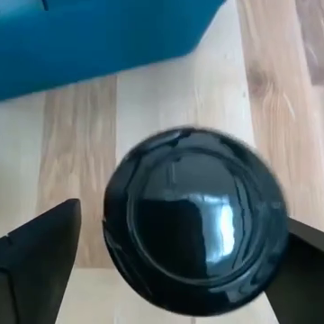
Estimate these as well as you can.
How far sideways must you move the gripper to be aligned with the black lid at (195,233)? Right by 0.3 cm
How far is the black lid at (195,233) from me, looking through this camera? ~6.3 cm
